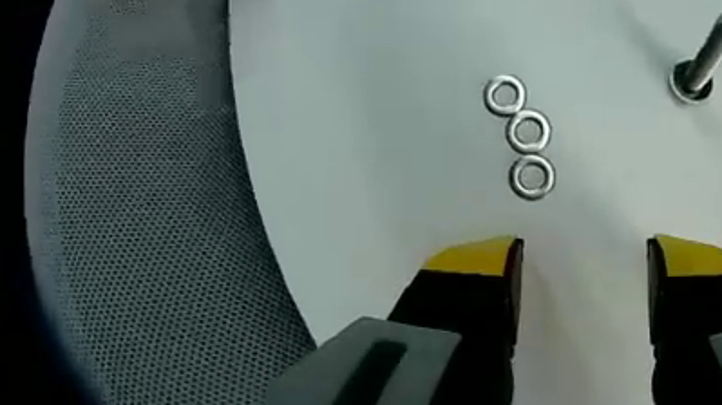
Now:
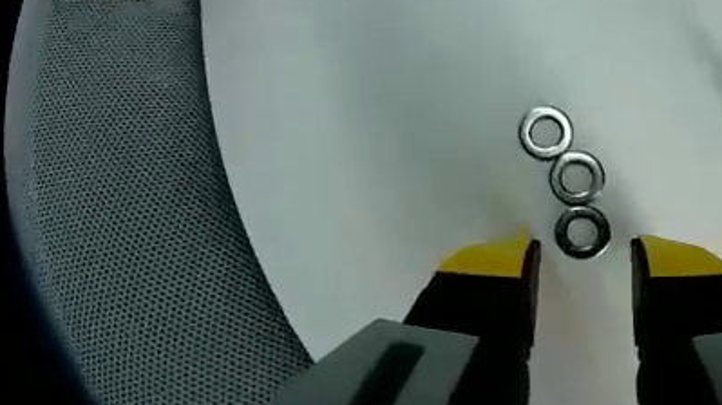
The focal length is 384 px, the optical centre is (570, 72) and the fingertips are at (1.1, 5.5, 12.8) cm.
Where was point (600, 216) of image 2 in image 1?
[548, 164]
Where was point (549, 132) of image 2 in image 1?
[507, 95]
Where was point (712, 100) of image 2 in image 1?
[647, 77]
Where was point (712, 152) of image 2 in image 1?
[647, 117]
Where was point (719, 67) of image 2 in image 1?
[653, 51]
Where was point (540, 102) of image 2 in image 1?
[502, 73]
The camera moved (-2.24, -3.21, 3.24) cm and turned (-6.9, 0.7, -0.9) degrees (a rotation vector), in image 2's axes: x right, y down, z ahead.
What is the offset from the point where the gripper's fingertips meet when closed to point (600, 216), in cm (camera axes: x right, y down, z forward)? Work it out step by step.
Match in image 1: (548, 164)
Lens distortion: small
Without the rotation = (548, 164) rotated by (6.9, -0.7, 0.9) degrees = (543, 116)
Parallax in y = 116 − 216 = -100 px
Pixels from centre = 116 − 72 = 44 px
Depth = (focal length × move down − pixels from centre × move ahead) ÷ parallax = (384 × (-3.21) − 44 × 3.24) ÷ (-100) = (-1232.64 − 142.56) ÷ (-100) = -1375.2 ÷ (-100) = 13.8 cm
Right of the camera ≈ 1.1 cm
Down from the camera ≈ 5.4 cm
From the fingertips = (right, down, depth) − fingertips = (1.1, 5.4, 13.8) − (1.1, 5.5, 12.8) = (0.0, -0.1, 1.0) cm
Between the fingers? maybe
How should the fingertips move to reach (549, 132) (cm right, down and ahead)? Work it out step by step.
Match in image 1: (507, 95)
Lens distortion: small
Without the rotation = (507, 95) rotated by (6.9, -0.7, 0.9) degrees = (502, 48)
Parallax in y = 48 − 132 = -84 px
Pixels from centre = 48 − 72 = -24 px
Depth = (focal length × move down − pixels from centre × move ahead) ÷ parallax = (384 × (-3.21) − (-24) × 3.24) ÷ (-84) = (-1232.64 − (-77.76)) ÷ (-84) = -1154.88 ÷ (-84) = 13.7 cm
Right of the camera = (x − centre x) × depth ÷ focal length = (549 − 570) × 13.7 ÷ 384 = -0.7 cm
Down from the camera = (y − centre y) × depth ÷ focal length = (132 − 72) × 13.7 ÷ 384 = 2.1 cm
From the fingertips = (right, down, depth) − fingertips = (-0.7, 2.1, 13.7) − (1.1, 5.5, 12.8) = (-1.8, -3.4, 0.9) cm
Between the fingers? no
